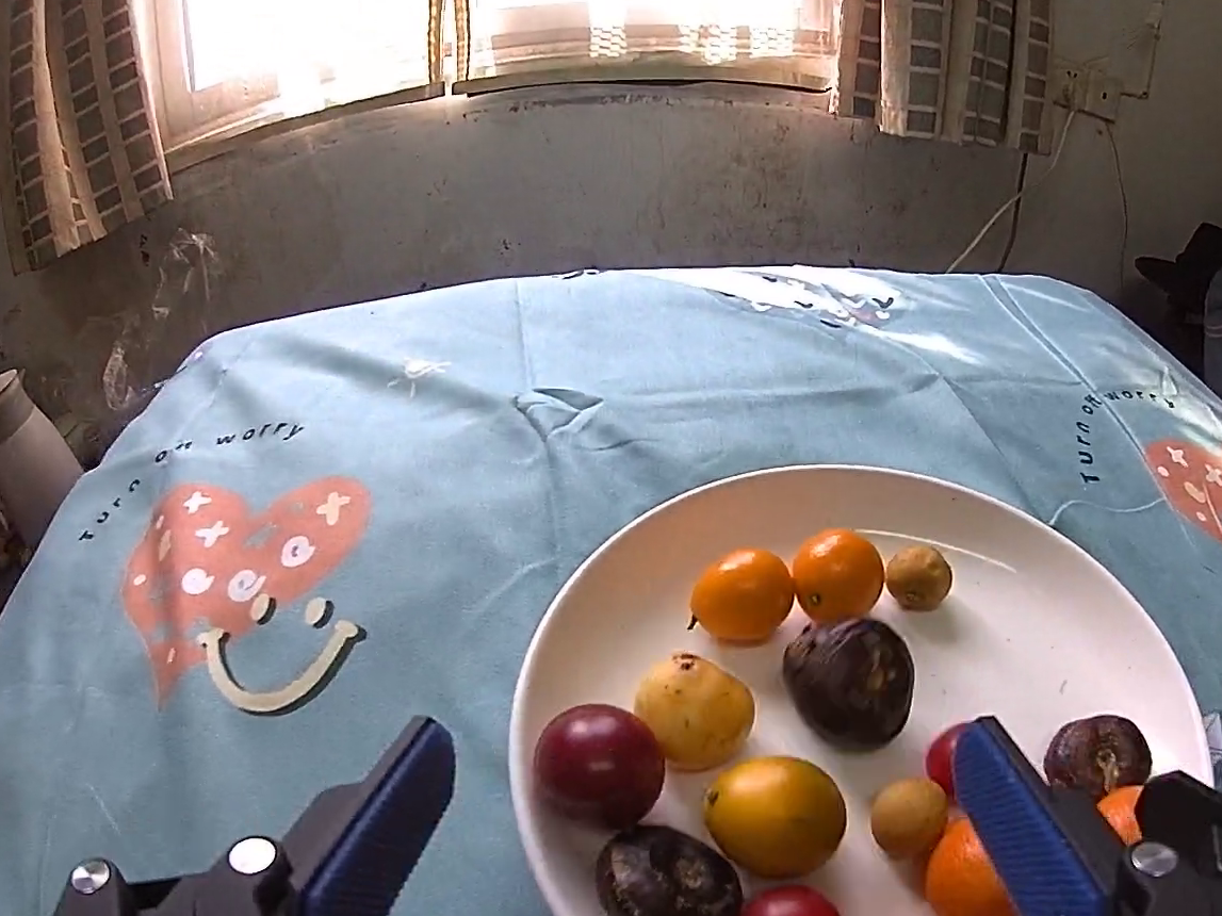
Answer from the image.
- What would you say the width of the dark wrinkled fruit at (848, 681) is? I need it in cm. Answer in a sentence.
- The dark wrinkled fruit at (848, 681) is approximately 4.3 cm in width.
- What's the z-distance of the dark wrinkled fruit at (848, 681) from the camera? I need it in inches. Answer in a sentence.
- In this image, the depth of the dark wrinkled fruit at (848, 681) is roughly 8.1 in.
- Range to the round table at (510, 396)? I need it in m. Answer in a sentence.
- The round table at (510, 396) sits 0.352 m from the camera.
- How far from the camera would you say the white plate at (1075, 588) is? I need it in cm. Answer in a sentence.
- The white plate at (1075, 588) appears at a camera distance of 25.4 cm.
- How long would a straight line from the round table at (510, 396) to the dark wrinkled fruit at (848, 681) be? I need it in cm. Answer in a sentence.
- A straight line from the round table at (510, 396) to the dark wrinkled fruit at (848, 681) would be 24.7 cm long.
